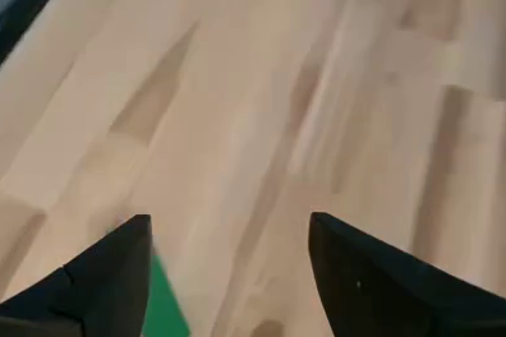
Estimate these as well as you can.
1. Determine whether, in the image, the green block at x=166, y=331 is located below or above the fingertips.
below
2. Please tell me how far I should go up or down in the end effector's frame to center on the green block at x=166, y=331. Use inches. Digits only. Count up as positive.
-4.8
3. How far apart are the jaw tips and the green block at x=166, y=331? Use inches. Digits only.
6.2
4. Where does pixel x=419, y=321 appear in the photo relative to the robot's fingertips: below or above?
below
